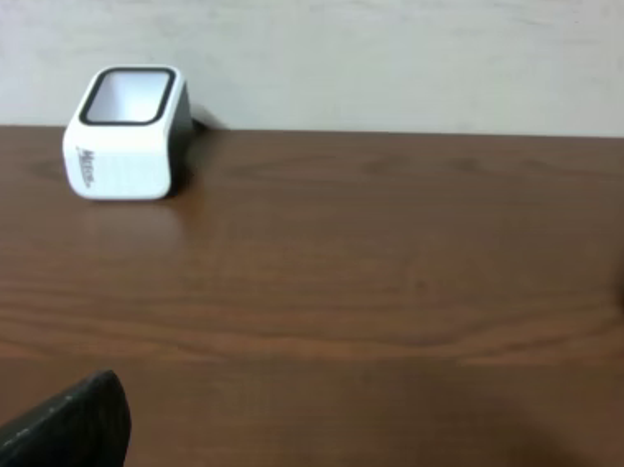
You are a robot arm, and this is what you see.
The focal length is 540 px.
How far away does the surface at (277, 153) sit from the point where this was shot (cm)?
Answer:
Approx. 57.1cm.
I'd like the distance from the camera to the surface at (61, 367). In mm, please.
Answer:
Approx. 336mm.
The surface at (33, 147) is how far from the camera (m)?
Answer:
Approx. 0.601m.
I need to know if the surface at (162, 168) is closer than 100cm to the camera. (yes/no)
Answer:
Yes.
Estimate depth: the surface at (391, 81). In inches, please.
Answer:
Approx. 22.1in.
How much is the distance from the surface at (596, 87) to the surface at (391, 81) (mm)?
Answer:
Approx. 225mm.
